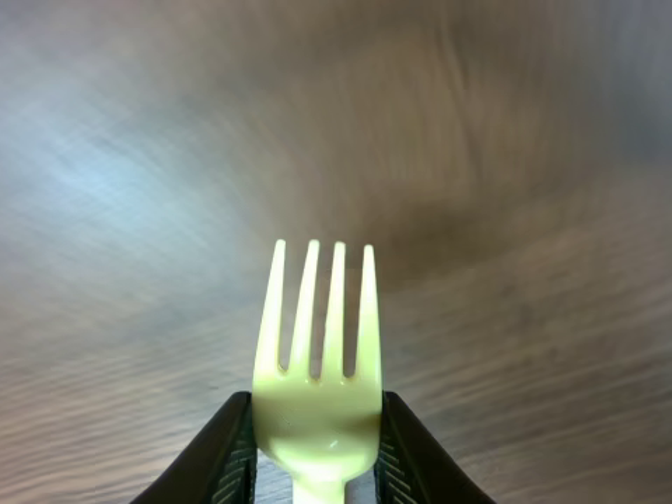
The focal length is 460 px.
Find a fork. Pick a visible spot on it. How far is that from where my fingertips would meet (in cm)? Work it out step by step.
Where the fingertips would meet: pixel (315, 414), depth ~ 9.5 cm
Fork: pixel (317, 415), depth ~ 9.8 cm
Forward = object depth - fingertip depth = 9.8 - 9.5 = 0.3 cm
Right of the fingertips ~ 0.0 cm
Down from the fingertips ~ 0.1 cm
Straight-line distance = sqrt(forward**2 + right**2 + down**2) = sqrt(0.3**2 + 0.0**2 + 0.1**2) = 0.3 cm
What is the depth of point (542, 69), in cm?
10.5
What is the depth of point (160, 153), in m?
0.12
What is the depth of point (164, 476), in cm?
6.1
